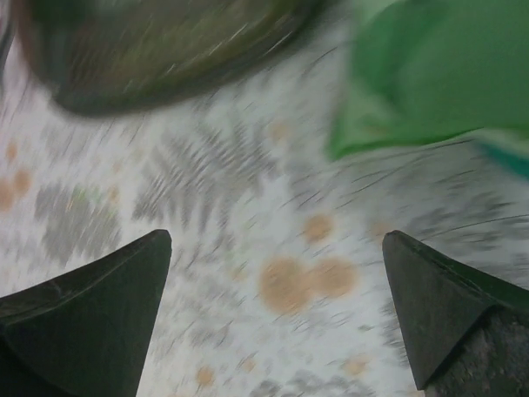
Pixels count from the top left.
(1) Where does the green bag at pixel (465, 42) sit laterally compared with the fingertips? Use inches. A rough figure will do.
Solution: right by 4 inches
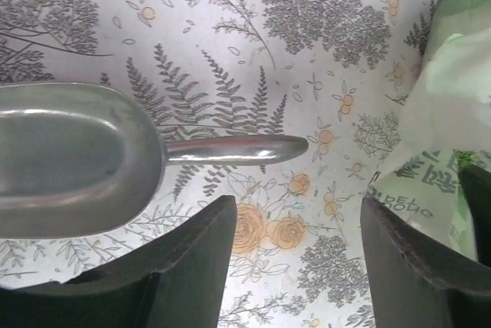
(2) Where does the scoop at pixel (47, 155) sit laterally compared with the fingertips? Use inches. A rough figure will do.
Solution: left by 6 inches
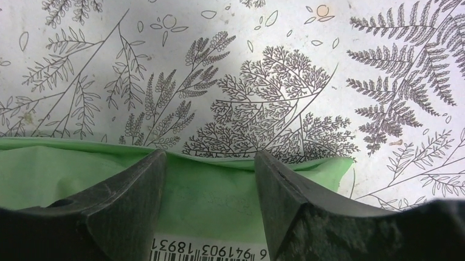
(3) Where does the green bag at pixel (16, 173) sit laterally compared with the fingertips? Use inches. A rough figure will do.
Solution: left by 5 inches
